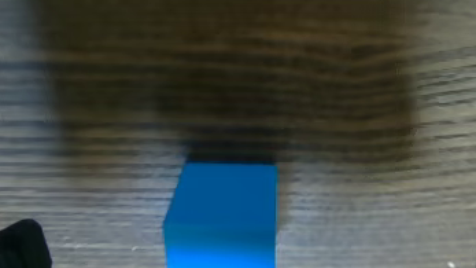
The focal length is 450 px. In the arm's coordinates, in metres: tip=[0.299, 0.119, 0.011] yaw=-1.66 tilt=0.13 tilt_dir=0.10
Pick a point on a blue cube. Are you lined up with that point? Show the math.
Blue cube: at (222, 237)
Spot straight below the gripper: (263, 244)
Gap right in the image ≈ -0.009 m
Gap up in the image ≈ 0.001 m
Image right, in the arm's axes = (cos(yaw), sin(yaw)) = (cos(-1.66), sin(-1.66)) = (-0.089, -0.996)
Image up, in the arm's axes = (-sin(yaw), cos(yaw)) = (0.996, -0.089)
Move = gap right × image right + gap up × image up = -0.009 × (-0.089, -0.996) + 0.001 × (0.996, -0.089) = (0.002, 0.009) m
Goal = tip + move = (0.299, 0.119) + (0.002, 0.009) = (0.301, 0.128) m
Length of the move = √(0.002² + 0.009²) = 0.009 m
Lined up (within 0.02 m)? 0.009 < 0.02, so yes
